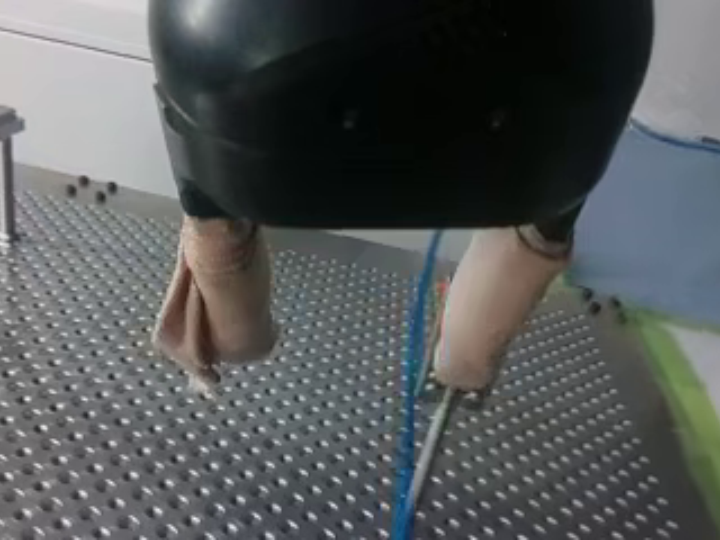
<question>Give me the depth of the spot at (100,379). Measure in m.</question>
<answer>0.436</answer>
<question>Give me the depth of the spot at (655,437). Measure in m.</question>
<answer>0.517</answer>
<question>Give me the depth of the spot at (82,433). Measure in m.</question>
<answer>0.390</answer>
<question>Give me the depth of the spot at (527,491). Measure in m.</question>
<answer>0.433</answer>
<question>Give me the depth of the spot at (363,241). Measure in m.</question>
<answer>0.717</answer>
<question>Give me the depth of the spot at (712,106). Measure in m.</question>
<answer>1.299</answer>
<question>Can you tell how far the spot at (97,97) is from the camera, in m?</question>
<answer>1.118</answer>
